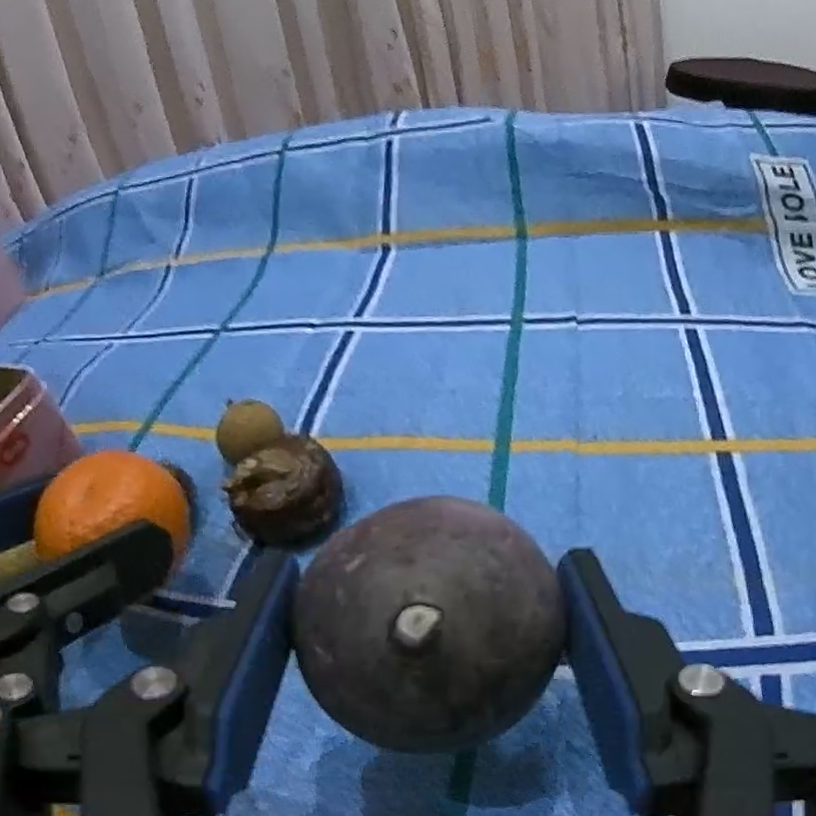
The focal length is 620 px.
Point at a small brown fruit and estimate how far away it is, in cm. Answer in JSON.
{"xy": [249, 426], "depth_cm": 21.6}
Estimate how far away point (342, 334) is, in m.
0.285
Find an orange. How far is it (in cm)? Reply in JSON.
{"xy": [99, 494], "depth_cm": 14.7}
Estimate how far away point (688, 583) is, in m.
0.153
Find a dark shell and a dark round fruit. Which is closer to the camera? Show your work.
Dark shell: pixel (282, 494), depth ≈ 18.7 cm
Dark round fruit: pixel (428, 616), depth ≈ 8.8 cm
Compare the depths: 8.8 < 18.7
Closer to the camera: dark round fruit
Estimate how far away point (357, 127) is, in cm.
37.5
